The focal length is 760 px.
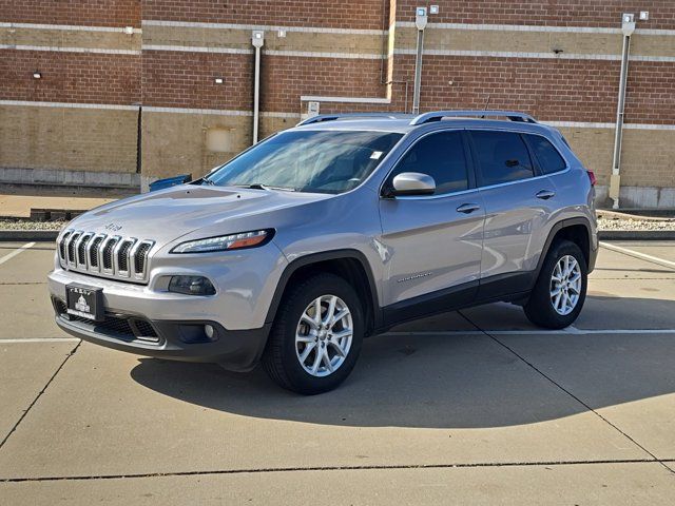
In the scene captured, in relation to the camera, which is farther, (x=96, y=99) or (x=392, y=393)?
(x=96, y=99)

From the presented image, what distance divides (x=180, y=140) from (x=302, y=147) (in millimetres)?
15384

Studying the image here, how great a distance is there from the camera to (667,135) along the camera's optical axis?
20.0 metres

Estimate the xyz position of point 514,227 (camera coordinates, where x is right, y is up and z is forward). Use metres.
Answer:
(1.51, 0.22, 6.49)

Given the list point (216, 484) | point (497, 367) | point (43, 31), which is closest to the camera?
point (216, 484)

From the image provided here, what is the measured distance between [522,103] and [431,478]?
17211 mm

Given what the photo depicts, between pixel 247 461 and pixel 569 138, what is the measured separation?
58.0 ft

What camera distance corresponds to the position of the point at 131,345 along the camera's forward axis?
4805 mm

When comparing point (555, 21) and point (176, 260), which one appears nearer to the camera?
point (176, 260)

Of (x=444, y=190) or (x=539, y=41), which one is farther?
(x=539, y=41)

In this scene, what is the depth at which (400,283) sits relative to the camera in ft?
18.4

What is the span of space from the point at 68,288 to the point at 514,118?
435cm

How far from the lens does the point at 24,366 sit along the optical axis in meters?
5.83

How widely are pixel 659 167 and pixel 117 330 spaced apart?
60.0ft

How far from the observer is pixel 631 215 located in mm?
18031

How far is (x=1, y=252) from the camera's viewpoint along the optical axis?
11.3 m

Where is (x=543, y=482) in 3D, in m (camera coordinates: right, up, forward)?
(1.07, -1.20, 3.96)

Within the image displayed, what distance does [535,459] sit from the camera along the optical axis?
167 inches

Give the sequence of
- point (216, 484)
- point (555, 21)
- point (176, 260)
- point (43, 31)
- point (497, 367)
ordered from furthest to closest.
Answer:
point (43, 31) > point (555, 21) > point (497, 367) > point (176, 260) > point (216, 484)

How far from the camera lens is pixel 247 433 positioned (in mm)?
4539

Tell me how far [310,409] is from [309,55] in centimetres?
1721

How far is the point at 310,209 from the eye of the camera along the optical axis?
5070mm

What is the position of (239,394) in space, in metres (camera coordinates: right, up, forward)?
(-0.67, -0.97, 5.21)
